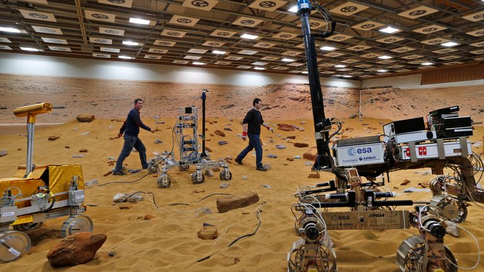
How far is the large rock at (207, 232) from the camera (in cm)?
310.7
